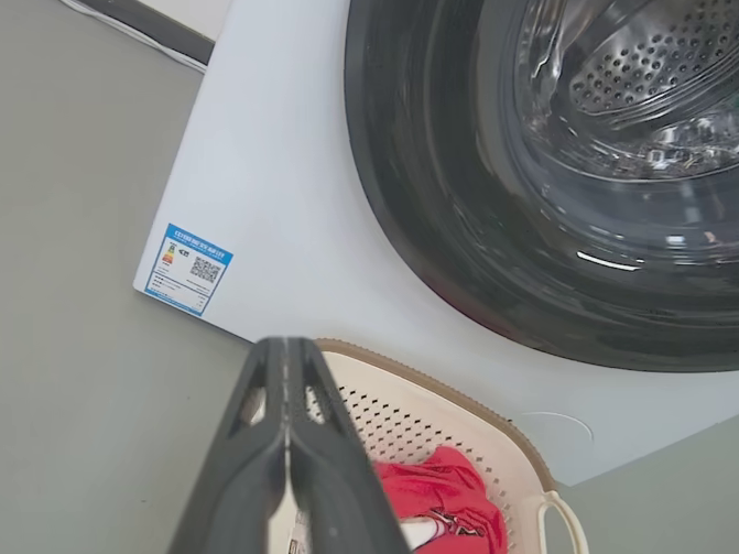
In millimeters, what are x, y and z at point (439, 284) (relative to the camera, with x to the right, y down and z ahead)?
(57, 6, 459)

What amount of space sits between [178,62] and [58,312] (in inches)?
21.96

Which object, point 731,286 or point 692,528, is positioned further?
point 692,528

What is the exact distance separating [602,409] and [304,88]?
1.500 ft

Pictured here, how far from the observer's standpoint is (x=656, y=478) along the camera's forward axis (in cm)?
84.6

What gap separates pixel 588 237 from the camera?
0.442m

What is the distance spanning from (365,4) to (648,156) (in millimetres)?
255

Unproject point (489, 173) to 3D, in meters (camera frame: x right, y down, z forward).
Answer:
(0.087, -0.077, 0.409)

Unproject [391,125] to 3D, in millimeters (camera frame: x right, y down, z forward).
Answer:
(14, -104, 371)

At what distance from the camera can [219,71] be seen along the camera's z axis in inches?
14.97

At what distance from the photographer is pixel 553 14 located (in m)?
0.360

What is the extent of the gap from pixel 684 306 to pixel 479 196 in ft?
0.595

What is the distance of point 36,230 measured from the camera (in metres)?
0.569

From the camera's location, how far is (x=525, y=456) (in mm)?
542

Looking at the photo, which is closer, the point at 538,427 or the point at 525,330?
the point at 525,330

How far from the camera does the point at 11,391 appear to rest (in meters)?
0.454

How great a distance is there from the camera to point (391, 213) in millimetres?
419

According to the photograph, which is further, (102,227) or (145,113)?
(145,113)

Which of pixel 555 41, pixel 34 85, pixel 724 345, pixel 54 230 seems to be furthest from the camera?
pixel 34 85

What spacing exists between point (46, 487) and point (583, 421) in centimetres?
54.5

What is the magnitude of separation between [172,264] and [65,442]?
195 millimetres

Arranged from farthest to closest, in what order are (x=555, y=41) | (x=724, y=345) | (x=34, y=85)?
(x=34, y=85), (x=724, y=345), (x=555, y=41)

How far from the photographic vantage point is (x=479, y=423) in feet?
1.802
